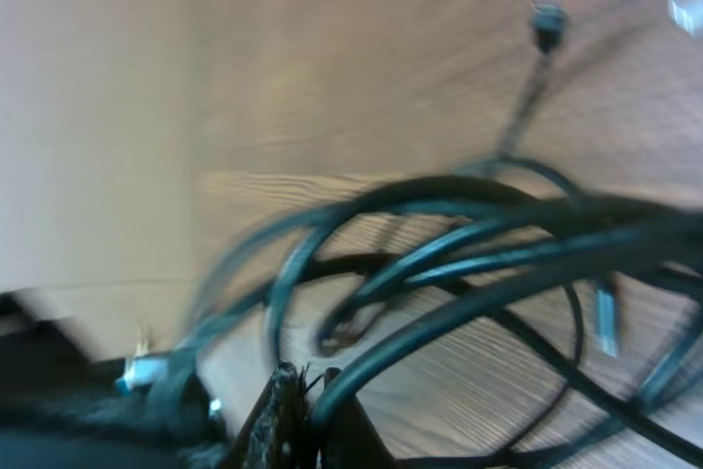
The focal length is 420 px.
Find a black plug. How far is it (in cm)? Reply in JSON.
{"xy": [550, 20], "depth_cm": 21.2}
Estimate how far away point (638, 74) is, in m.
0.180
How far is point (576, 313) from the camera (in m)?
0.205
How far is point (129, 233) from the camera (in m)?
0.786
